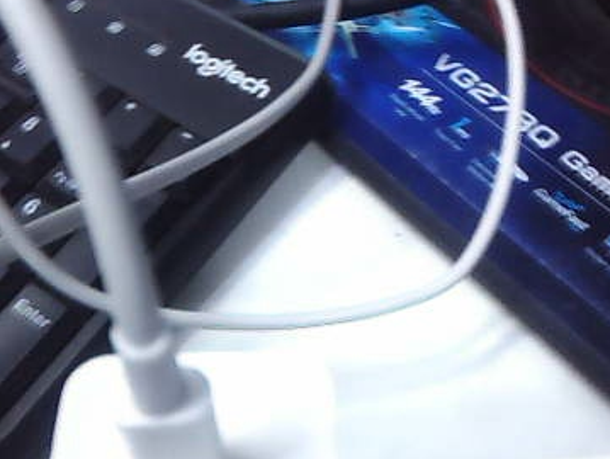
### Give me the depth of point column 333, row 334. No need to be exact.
Its depth is about 21 cm.

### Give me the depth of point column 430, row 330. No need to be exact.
Its depth is about 21 cm.

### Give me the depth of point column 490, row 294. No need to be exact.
Its depth is about 21 cm.

